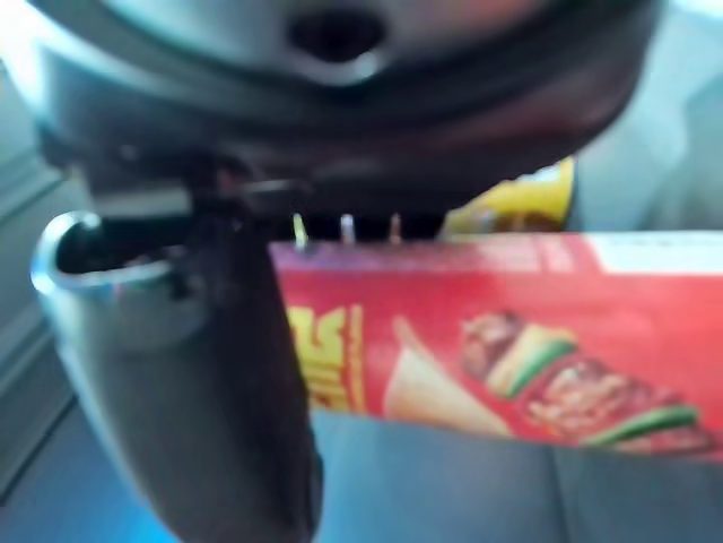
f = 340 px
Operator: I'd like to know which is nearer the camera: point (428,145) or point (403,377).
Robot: point (428,145)
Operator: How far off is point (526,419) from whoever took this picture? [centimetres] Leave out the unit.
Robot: 8.4
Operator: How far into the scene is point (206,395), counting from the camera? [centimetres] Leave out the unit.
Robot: 6.7
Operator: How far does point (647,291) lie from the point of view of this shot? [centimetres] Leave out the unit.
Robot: 6.9
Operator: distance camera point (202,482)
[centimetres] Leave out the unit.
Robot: 7.5
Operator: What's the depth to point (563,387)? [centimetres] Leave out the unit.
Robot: 7.9
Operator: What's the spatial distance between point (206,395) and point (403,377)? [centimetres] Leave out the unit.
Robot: 4.7
